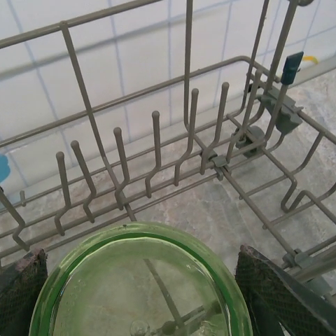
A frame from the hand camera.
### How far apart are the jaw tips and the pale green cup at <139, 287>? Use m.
0.008

